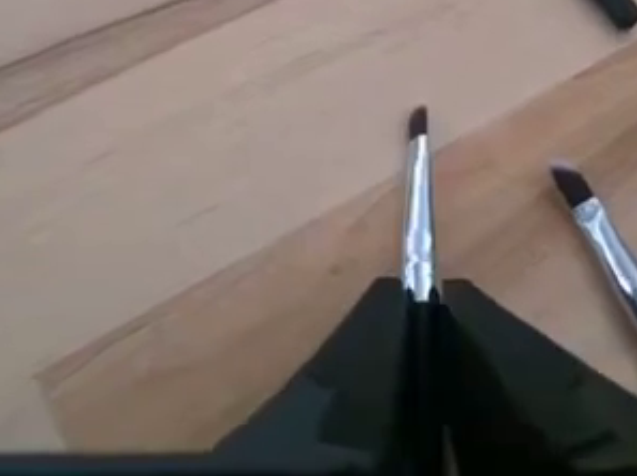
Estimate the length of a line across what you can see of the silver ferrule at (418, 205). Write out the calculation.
True size ~ 2.6 cm
Edges: (418, 136), (418, 299)
Size in the image = 299 - 136 = 163 px
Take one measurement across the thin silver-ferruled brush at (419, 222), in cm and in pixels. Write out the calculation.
True size ~ 3.1 cm
Edges: (419, 108), (419, 301)
Size in the image = 301 - 108 = 193 px
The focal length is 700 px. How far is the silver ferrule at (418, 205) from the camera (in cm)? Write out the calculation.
Depth = focal length * true size / size in the image = 700 * 2.6 / 163 = 11.2 cm
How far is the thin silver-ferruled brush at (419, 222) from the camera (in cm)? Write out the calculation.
Depth = focal length * true size / size in the image = 700 * 3.1 / 193 = 11.2 cm
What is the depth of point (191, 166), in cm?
10.8
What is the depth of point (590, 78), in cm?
11.5
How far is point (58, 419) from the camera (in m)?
0.09
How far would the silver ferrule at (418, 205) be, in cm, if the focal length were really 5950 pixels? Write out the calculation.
Depth = focal length * true size / size in the image = 5950 * 2.6 / 163 = 94.9 cm
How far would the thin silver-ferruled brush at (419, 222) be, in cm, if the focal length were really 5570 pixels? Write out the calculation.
Depth = focal length * true size / size in the image = 5570 * 3.1 / 193 = 89.5 cm
